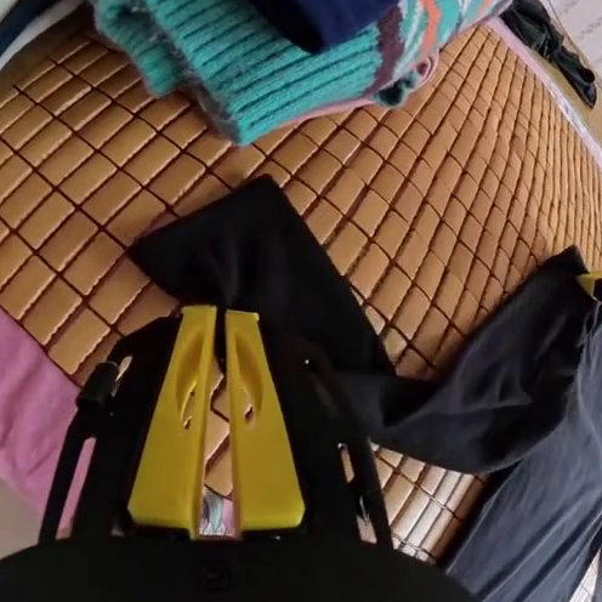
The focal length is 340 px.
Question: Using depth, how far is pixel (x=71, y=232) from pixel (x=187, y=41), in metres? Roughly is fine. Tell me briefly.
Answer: The distance separating pixel (x=71, y=232) and pixel (x=187, y=41) is roughly 0.14 metres.

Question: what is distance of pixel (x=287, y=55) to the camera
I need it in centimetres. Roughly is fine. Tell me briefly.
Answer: Relative to the camera, pixel (x=287, y=55) sits at a depth of 14 centimetres.

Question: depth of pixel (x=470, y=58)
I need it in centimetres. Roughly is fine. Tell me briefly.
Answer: In camera coordinates, pixel (x=470, y=58) has a depth of 42 centimetres.

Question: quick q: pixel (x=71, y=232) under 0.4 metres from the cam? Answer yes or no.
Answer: Yes

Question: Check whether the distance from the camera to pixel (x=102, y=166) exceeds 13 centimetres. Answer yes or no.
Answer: Yes

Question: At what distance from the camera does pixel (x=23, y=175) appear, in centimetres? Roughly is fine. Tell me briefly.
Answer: Relative to the camera, pixel (x=23, y=175) sits at a depth of 17 centimetres.

